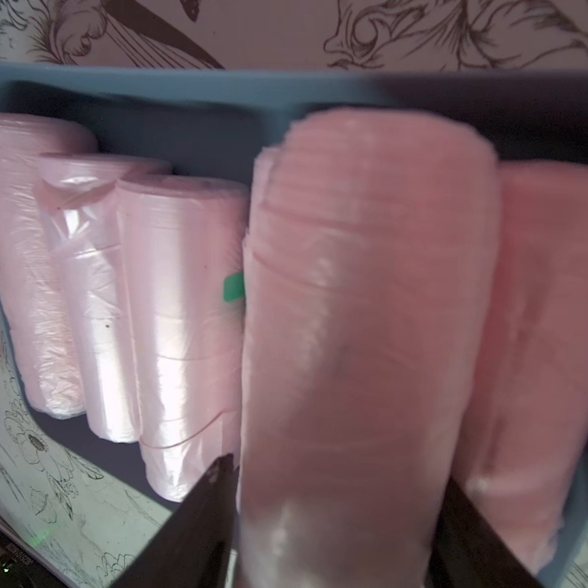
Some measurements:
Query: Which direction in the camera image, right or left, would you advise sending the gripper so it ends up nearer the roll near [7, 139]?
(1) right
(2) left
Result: 2
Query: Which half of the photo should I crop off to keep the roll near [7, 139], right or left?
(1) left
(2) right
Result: 2
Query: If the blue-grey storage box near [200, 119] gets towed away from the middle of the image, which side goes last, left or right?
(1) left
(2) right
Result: 2
